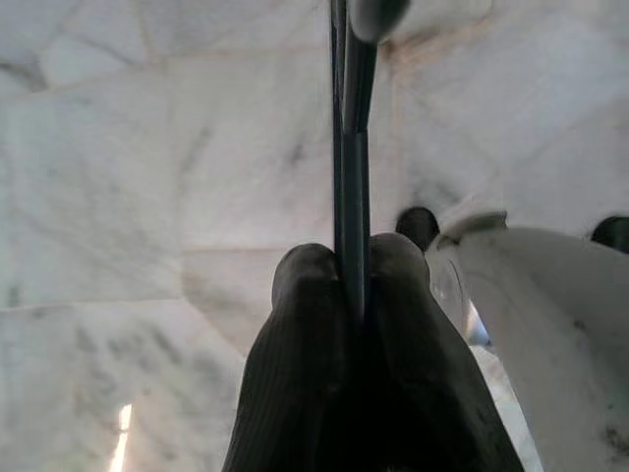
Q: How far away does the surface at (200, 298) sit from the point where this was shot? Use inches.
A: 27.0 inches
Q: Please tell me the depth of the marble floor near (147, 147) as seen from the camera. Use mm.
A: 667 millimetres
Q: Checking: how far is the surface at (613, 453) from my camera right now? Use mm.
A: 124 millimetres
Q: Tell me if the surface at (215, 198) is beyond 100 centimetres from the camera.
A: no
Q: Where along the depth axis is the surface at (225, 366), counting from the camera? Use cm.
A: 69.6 centimetres
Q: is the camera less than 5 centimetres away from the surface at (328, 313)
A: no
